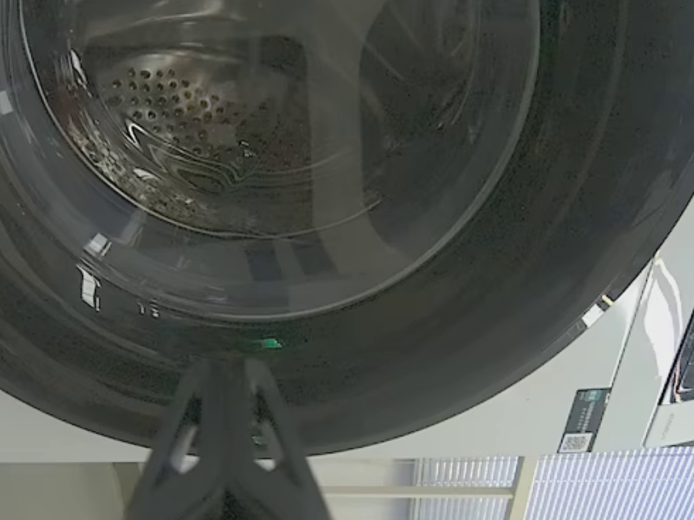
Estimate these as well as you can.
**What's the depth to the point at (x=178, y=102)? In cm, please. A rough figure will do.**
Roughly 39 centimeters

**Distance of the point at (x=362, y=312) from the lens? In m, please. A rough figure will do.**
Roughly 0.42 meters

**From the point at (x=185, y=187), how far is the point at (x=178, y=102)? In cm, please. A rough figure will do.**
Roughly 5 centimeters

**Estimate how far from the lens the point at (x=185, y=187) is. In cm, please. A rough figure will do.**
Roughly 41 centimeters

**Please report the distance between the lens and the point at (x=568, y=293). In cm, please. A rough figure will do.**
Roughly 39 centimeters

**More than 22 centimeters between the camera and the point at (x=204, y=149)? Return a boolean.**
True

